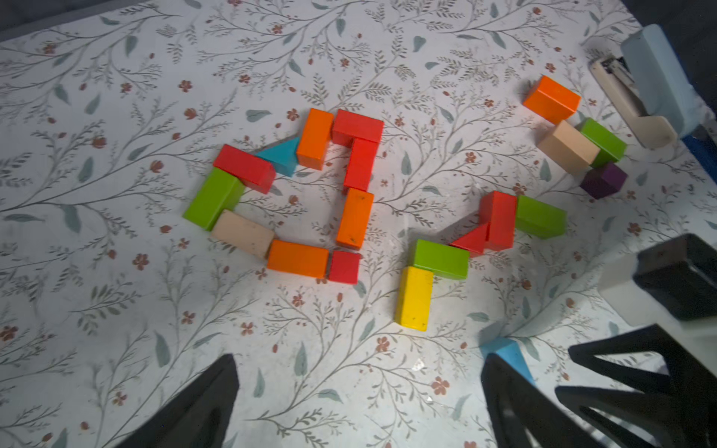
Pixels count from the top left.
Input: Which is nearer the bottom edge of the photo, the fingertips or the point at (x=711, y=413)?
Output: the point at (x=711, y=413)
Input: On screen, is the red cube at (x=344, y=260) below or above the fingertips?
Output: above
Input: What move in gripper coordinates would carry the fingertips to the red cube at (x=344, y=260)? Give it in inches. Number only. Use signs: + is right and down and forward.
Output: -0.6, 2.5, 6.1
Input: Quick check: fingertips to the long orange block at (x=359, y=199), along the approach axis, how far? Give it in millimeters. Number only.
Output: 198
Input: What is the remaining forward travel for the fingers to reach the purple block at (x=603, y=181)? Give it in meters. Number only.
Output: 0.244
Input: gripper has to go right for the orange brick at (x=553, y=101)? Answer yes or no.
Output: yes
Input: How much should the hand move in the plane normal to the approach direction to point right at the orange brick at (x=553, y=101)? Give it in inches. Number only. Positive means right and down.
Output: 10.4, -2.8
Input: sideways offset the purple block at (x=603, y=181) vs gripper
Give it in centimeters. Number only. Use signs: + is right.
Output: 31.1
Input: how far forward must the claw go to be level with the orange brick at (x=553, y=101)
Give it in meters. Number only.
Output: 0.310
